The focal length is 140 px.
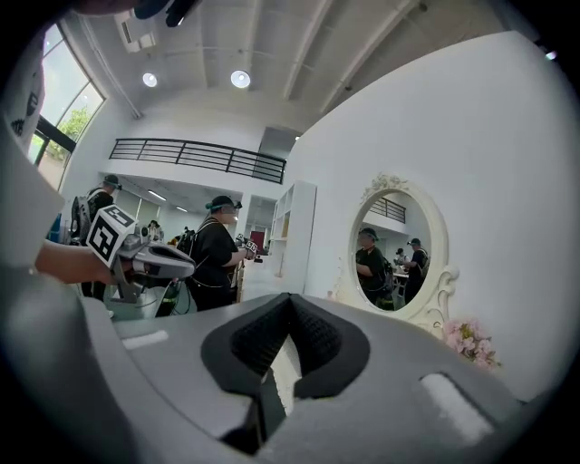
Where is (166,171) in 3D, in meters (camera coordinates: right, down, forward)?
(-3.371, -1.581, 2.858)

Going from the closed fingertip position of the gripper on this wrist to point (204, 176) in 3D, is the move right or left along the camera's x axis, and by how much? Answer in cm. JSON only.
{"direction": "left", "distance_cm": 218.0}

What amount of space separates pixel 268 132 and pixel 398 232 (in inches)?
182.41

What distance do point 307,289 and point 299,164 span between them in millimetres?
1938

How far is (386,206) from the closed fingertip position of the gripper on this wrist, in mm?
715

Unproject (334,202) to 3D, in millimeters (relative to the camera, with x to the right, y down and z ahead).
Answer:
(353, -205, 1013)

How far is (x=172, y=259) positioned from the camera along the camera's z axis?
0.184 meters

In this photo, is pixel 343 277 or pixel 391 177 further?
pixel 343 277

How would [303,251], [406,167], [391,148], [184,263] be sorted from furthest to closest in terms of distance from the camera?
[303,251] > [391,148] > [406,167] > [184,263]

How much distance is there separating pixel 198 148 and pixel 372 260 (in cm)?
455.7

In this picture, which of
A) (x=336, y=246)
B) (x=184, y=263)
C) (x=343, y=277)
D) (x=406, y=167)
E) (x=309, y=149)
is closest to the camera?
(x=184, y=263)

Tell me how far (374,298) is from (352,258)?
0.255 meters

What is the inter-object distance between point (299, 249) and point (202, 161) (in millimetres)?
3647

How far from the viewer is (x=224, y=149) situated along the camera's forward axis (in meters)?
3.287

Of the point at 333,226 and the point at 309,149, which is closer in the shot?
the point at 333,226

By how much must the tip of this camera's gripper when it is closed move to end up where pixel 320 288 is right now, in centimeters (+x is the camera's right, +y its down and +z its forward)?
(25.3, 41.4, 90.3)

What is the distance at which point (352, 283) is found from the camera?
691 millimetres

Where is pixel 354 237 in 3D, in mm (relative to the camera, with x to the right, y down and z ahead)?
(392, 52, 768)

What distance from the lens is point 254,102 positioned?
3.272 m

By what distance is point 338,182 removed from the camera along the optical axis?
990mm

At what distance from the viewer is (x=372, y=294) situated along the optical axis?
59.0 centimetres

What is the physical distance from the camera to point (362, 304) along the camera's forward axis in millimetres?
586

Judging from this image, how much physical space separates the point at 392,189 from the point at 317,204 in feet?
2.689

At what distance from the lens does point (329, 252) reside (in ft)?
3.229

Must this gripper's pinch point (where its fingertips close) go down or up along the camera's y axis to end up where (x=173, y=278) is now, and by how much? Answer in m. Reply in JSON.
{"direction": "down", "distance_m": 0.030}

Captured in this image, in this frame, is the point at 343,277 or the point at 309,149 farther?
the point at 309,149

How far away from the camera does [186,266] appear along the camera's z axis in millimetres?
193
